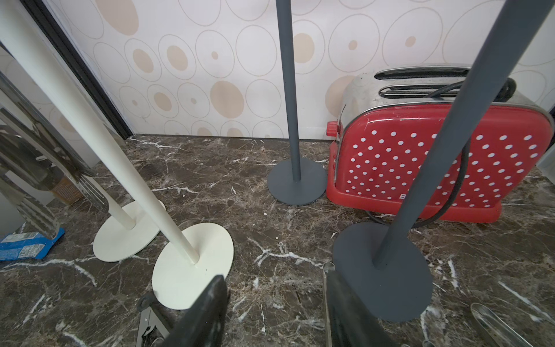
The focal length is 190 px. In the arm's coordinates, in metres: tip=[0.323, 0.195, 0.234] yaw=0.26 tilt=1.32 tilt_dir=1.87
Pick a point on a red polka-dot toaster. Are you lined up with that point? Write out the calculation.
Red polka-dot toaster: at (384, 130)
Spot straight below the gripper: below the picture
Gap right in the picture ≈ 0.138 m
Gap up in the picture ≈ 0.197 m
Picture right, in the arm's axes = (cos(yaw), sin(yaw)) = (cos(0.26), sin(0.26)) = (0.966, 0.257)
Picture up, in the arm's axes = (-sin(yaw), cos(yaw)) = (-0.257, 0.966)
Move = gap right · picture right + gap up · picture up = 0.138 · (0.966, 0.257) + 0.197 · (-0.257, 0.966) = (0.083, 0.226) m
Goal = tip + move = (0.323, 0.195) + (0.083, 0.226) = (0.406, 0.421) m
Length of the move = √(0.083² + 0.226²) = 0.241 m
Lined up (within 0.02 m)? 0.241 ≥ 0.02, so no
